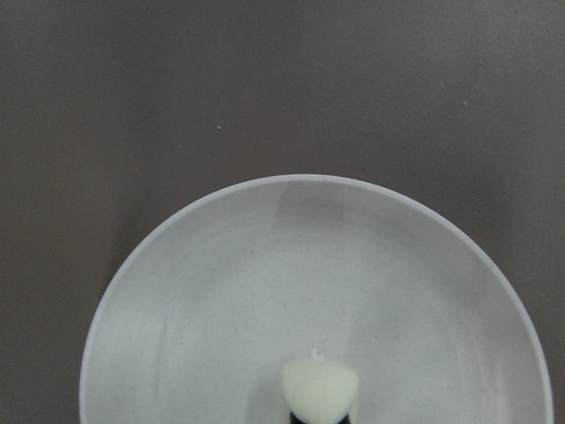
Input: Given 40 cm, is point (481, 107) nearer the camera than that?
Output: yes
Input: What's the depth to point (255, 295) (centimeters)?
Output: 20.0 cm
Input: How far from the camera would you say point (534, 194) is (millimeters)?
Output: 189 mm
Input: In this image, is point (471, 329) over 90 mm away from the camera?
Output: yes
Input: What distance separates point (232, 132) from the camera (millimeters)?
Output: 206 mm
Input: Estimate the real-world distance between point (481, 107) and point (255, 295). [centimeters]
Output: 14.0 cm
